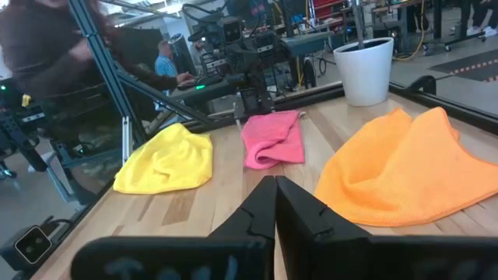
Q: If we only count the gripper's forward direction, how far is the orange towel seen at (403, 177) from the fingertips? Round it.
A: 17 cm
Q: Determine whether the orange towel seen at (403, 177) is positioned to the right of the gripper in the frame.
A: Yes
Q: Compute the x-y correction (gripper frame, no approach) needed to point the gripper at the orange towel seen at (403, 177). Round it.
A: Right by 17 cm, down by 9 cm
